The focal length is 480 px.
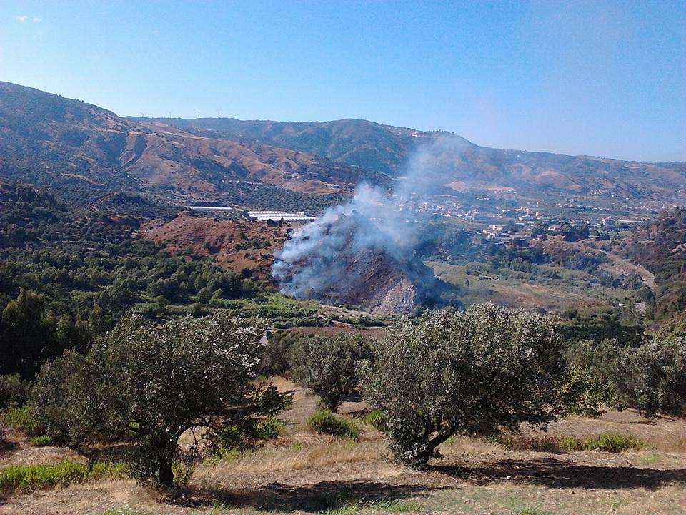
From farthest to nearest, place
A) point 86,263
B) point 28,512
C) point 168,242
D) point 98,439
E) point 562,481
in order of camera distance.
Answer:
1. point 168,242
2. point 86,263
3. point 98,439
4. point 562,481
5. point 28,512

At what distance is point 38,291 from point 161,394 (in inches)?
1608

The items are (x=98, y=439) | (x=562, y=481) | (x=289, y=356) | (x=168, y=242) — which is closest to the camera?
(x=562, y=481)

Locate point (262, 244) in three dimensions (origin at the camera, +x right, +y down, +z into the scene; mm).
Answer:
(-11410, -1775, 67750)

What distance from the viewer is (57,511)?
8.91m

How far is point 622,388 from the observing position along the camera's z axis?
2197 centimetres

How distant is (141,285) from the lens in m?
52.6

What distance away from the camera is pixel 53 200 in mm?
73250

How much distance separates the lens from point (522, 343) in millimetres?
10023

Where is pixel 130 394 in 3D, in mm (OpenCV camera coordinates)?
(-4085, 2629, 9172)

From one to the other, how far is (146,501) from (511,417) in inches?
309

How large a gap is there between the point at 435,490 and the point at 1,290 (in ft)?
136

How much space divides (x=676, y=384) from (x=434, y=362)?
15271 mm

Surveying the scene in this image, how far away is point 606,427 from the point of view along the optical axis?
17641mm

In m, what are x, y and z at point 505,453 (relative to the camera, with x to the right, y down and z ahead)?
(4.53, 5.44, 13.29)

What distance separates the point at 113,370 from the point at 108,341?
2.50 feet

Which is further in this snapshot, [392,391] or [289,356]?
[289,356]

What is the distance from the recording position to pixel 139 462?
9.66m

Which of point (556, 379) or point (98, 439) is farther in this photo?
point (98, 439)

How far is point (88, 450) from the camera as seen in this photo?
14844 millimetres

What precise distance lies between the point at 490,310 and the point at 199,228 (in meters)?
68.1

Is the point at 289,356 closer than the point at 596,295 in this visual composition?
Yes

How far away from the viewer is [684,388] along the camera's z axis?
19438 mm
